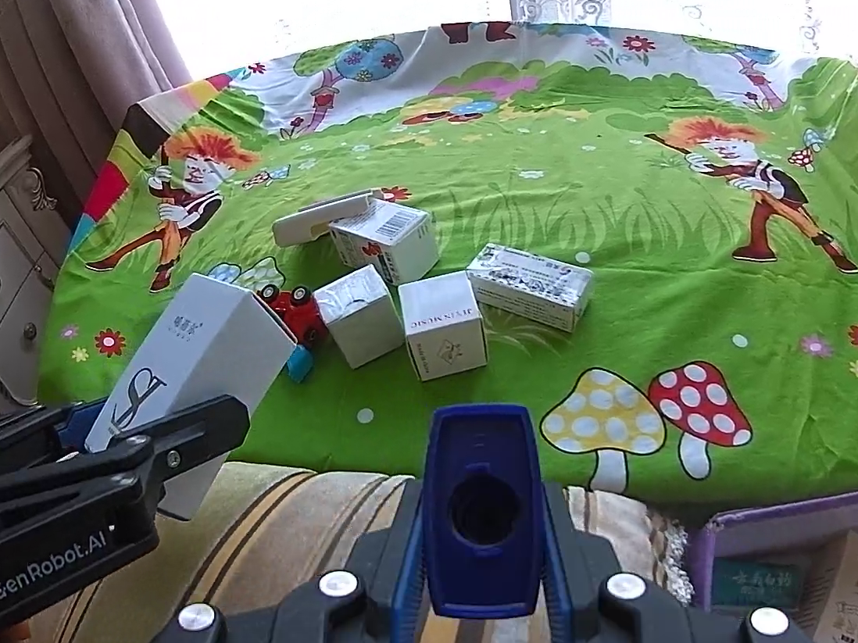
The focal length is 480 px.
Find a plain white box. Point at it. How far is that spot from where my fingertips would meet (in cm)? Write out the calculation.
Where the fingertips would meet: at (489, 499), depth ≈ 12.9 cm
Plain white box: at (445, 331), depth ≈ 25.0 cm
Ahead = object depth − fingertip depth = 25.0 − 12.9 = 12.1 cm
Right of the fingertips ≈ -2.2 cm
Down from the fingertips ≈ -5.5 cm
Straight-line distance = √(ahead² + right² + down²) = √(12.1² + (-2.2)² + (-5.5)²) = 13.5 cm
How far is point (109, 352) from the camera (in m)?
0.329
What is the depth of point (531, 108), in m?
0.495
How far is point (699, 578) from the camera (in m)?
0.187
